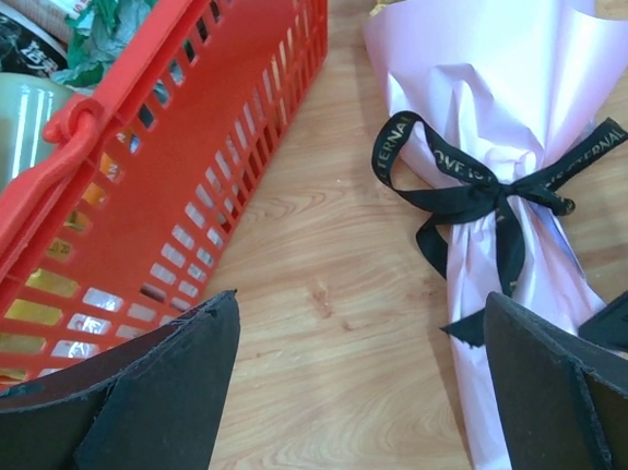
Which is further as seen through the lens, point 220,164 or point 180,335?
point 220,164

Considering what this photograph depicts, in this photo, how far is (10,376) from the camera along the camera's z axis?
232mm

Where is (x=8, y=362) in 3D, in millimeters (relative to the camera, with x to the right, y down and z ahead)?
(-136, 58, 225)

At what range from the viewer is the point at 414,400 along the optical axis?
1.186ft

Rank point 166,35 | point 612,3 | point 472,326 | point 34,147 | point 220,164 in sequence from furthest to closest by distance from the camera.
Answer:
point 612,3 > point 220,164 > point 472,326 > point 34,147 > point 166,35

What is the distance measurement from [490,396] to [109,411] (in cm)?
30.4

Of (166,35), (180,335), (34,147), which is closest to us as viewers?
(180,335)

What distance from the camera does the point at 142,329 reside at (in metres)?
0.34

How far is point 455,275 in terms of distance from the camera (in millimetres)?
348

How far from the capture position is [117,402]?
0.08 meters

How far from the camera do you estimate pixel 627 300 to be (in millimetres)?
281

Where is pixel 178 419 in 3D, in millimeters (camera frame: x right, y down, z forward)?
(-28, 39, 101)

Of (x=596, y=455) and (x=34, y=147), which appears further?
(x=34, y=147)

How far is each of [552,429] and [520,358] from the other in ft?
0.07

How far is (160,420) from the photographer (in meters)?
0.09

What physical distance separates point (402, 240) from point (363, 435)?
0.543ft

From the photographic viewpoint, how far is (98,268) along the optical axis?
26.4 cm

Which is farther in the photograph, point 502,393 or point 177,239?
point 177,239

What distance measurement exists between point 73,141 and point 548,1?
1.079 ft

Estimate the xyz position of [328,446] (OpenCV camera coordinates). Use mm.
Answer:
(12, 163, 359)

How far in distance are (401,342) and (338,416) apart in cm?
7.6

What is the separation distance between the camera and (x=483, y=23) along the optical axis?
1.151 feet

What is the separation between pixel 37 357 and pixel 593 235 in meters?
0.41
